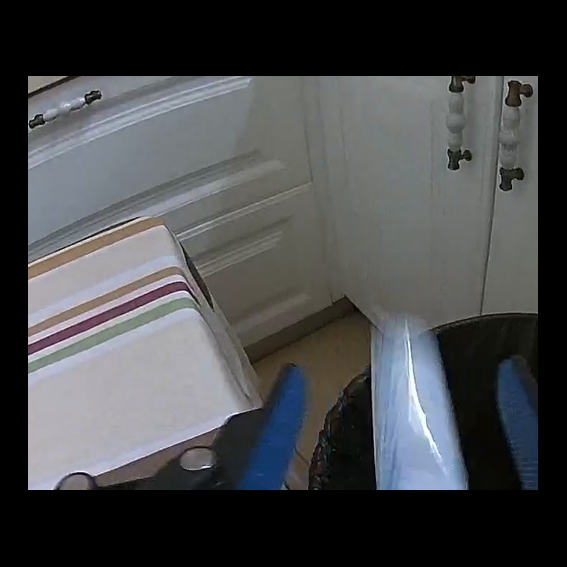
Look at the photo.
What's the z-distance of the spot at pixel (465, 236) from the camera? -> around 52.5 centimetres
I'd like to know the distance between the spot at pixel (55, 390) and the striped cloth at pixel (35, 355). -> around 4.5 centimetres
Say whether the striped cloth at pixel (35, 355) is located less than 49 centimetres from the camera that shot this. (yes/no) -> yes
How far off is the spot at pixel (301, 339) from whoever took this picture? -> around 104.2 centimetres
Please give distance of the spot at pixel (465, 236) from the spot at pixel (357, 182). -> around 25.1 centimetres
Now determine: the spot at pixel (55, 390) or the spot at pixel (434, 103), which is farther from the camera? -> the spot at pixel (434, 103)
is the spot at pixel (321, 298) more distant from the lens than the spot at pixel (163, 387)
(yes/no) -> yes
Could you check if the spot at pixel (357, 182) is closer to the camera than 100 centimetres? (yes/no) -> yes
